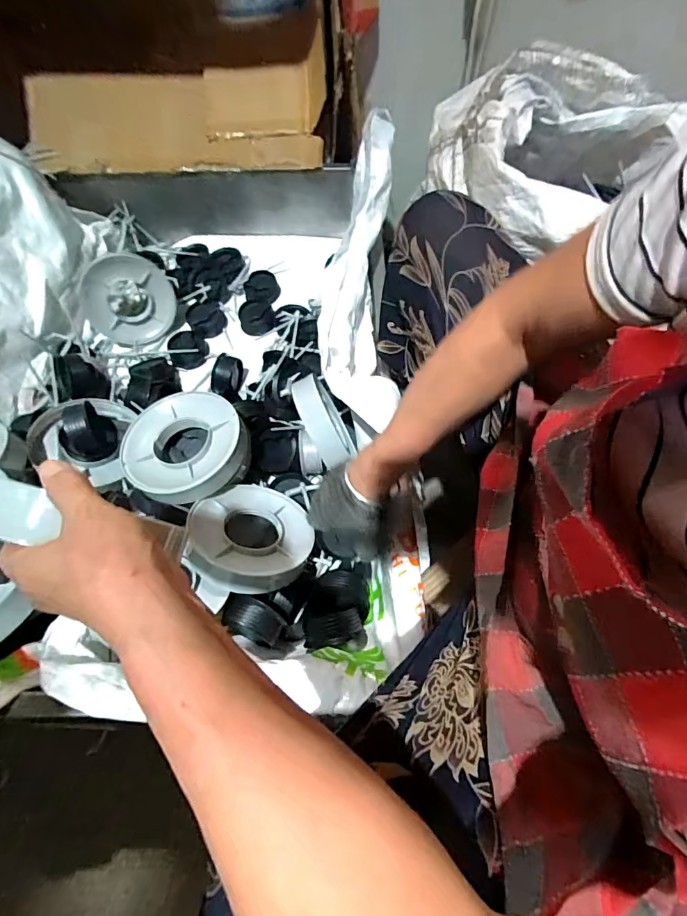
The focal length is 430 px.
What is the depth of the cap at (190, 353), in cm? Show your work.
Endpoints: (167, 350), (209, 350)
True size ≈ 8.0 cm
Size in pixels = 209 - 167 = 42 px
Distance from the camera = focal length · true size / size in pixels = 430 · 8.0 / 42 = 81.9 cm
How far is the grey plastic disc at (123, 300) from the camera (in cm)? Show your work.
Endpoints: (81, 300), (176, 300)
True size ≈ 17.7 cm
Size in pixels = 176 - 81 = 95 px
Distance from the camera = focal length · true size / size in pixels = 430 · 17.7 / 95 = 80.1 cm
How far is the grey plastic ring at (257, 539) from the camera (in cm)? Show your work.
Endpoints: (186, 539), (315, 539)
True size ≈ 16.3 cm
Size in pixels = 315 - 186 = 129 px
Distance from the camera = focal length · true size / size in pixels = 430 · 16.3 / 129 = 54.3 cm
